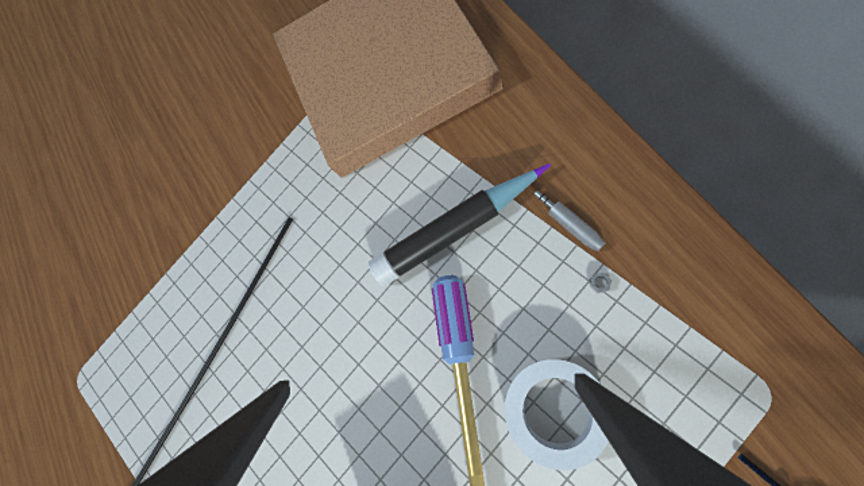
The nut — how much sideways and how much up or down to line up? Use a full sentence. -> For the TCP to aim directly at the nut, the required in-plane correction is 3.5 in right and 0.5 in up.
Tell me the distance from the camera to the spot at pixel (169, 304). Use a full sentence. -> The picture puts the spot at pixel (169, 304) at a depth of 11.9 in.
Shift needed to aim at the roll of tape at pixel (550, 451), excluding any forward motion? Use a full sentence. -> For a straight-on approach to the roll of tape, shift the end effector 2.2 in right and 2.4 in down.
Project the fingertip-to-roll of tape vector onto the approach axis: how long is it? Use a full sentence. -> The axial distance from the jaws to the roll of tape is 2.1 in.
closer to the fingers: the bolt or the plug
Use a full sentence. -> Comparing distances from the fingertips to the bolt and to the plug, the shorter one belongs to the plug.
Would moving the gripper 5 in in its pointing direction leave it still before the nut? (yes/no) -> No
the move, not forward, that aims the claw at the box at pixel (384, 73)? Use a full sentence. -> The lateral and vertical move bringing the gripper in line with the box is 1.1 in left and 5.1 in up.
